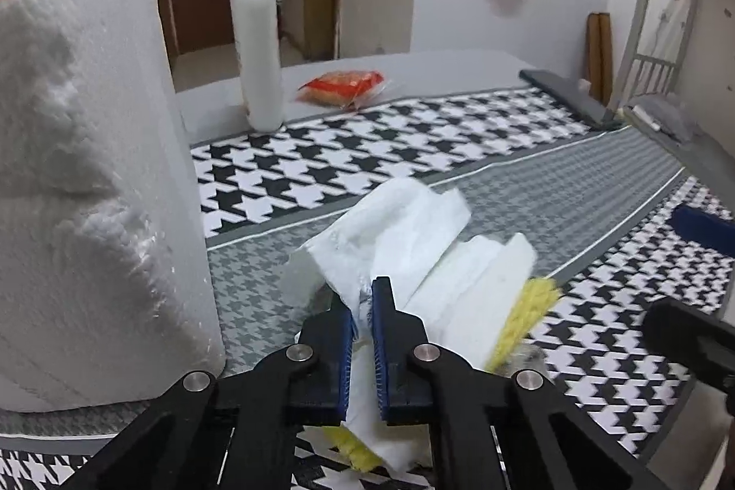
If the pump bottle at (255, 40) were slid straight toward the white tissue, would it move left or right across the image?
right
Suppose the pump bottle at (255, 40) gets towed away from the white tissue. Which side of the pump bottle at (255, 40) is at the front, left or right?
left
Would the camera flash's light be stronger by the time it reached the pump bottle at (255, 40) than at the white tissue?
no
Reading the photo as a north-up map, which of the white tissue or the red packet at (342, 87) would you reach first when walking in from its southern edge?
the white tissue
